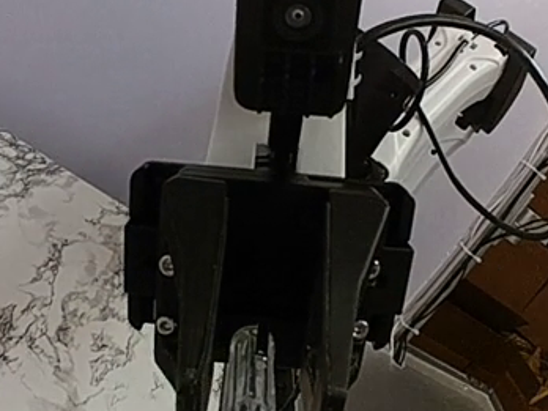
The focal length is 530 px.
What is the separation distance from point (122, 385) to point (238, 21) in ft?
1.210

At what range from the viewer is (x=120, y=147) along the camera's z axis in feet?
2.383

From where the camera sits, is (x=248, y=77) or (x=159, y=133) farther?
(x=159, y=133)

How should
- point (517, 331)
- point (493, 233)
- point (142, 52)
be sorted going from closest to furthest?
point (142, 52)
point (493, 233)
point (517, 331)

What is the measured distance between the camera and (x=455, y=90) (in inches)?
14.89

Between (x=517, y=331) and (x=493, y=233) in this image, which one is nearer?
(x=493, y=233)

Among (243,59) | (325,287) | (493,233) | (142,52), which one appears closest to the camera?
(325,287)

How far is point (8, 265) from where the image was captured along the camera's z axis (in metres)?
0.462

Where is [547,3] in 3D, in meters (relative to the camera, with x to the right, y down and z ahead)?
(0.400, -0.286, 0.665)

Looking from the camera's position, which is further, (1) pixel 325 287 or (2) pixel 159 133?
(2) pixel 159 133

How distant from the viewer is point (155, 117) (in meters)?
0.714

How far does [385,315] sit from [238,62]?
0.100m

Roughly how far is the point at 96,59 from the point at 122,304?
0.353 metres

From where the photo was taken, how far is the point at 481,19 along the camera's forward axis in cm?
67.4

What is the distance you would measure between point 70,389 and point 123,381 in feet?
0.185

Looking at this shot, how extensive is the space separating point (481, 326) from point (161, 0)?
2.111m

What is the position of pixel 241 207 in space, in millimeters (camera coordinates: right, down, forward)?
(-10, 0, 172)

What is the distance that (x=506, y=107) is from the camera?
0.447 m

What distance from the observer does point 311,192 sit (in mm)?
171

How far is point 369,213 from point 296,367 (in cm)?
6.5

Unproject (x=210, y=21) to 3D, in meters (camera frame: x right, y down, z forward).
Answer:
(-0.083, -0.244, 0.672)

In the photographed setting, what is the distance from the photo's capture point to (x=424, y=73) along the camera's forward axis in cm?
37.3

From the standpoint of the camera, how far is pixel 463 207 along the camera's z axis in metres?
0.783
